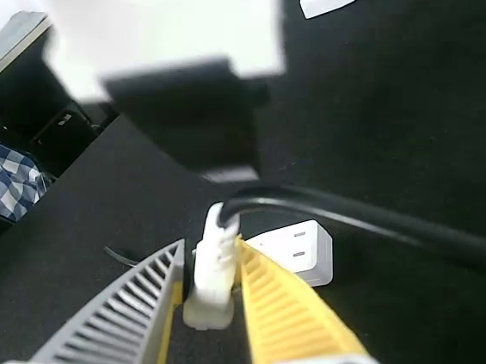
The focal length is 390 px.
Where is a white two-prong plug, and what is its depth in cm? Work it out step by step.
Position in the image: (214, 283)
Endpoints: (193, 265), (235, 268)
Size in the image = √((235 - 193)² + (268 - 265)²) = 42 px
Real size ≈ 1.2 cm
Depth = focal length × real size / size in the image = 390 × 1.2 / 42 = 11.1 cm
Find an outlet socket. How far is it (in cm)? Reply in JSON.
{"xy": [298, 251], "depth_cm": 20.0}
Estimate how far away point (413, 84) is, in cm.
26.1
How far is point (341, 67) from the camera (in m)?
0.309
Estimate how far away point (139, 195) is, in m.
0.336
